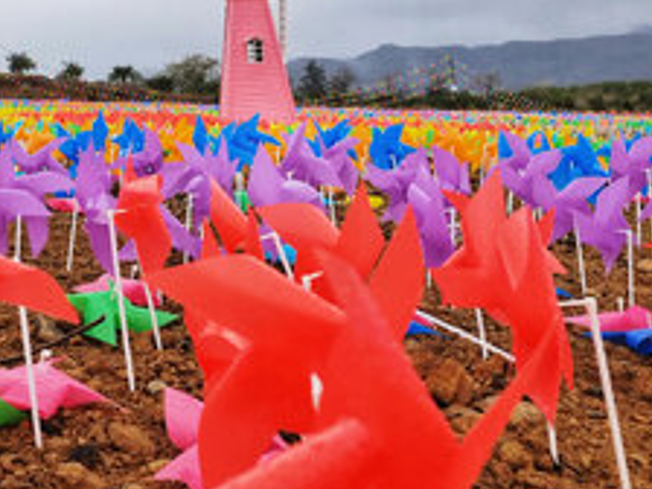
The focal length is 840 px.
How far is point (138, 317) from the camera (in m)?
2.303
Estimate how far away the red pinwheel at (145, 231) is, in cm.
192.2
